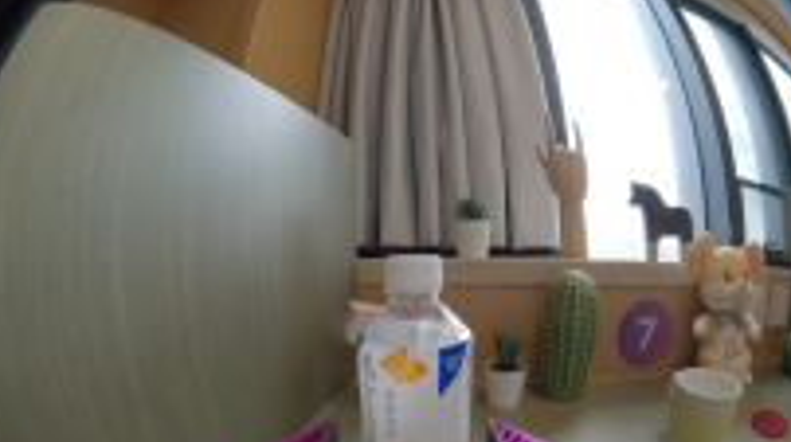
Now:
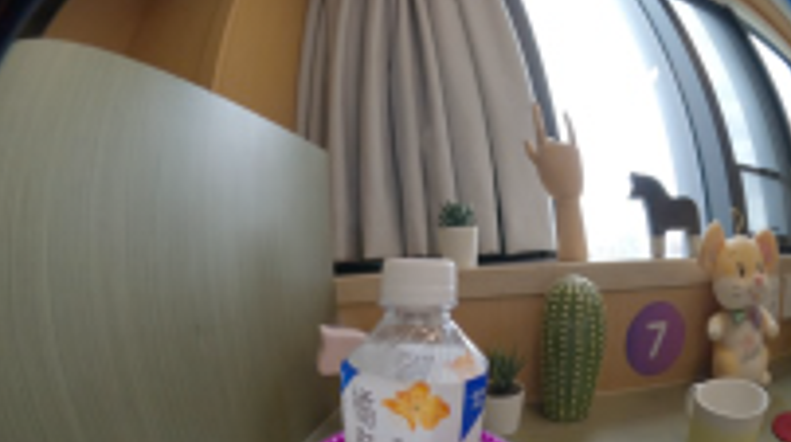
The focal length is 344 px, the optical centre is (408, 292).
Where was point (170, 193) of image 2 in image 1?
[231, 172]
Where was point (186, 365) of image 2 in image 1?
[236, 326]
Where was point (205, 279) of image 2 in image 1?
[256, 251]
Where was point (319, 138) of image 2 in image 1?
[342, 128]
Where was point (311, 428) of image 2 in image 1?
[335, 392]
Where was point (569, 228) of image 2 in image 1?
[572, 228]
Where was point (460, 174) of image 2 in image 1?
[473, 171]
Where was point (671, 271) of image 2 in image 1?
[663, 273]
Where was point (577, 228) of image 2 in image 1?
[579, 229]
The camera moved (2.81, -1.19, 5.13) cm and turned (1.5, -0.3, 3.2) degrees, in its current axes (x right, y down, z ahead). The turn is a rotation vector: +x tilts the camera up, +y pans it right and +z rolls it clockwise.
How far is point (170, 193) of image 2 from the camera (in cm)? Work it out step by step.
In image 1: (231, 172)
Lens distortion: too large to triangulate
Depth by eye ≈ 21.5 cm
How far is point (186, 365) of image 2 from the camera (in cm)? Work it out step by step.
In image 1: (236, 326)
Lens distortion: too large to triangulate
Depth by eye ≈ 23.0 cm
